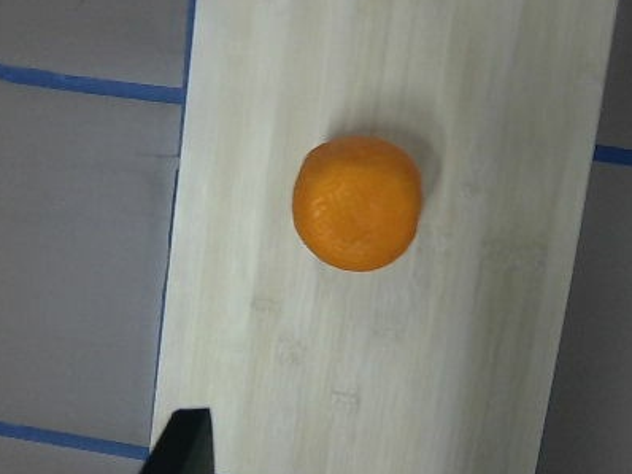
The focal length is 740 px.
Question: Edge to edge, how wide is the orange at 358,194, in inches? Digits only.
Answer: 2.5

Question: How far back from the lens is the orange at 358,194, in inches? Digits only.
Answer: 14.6

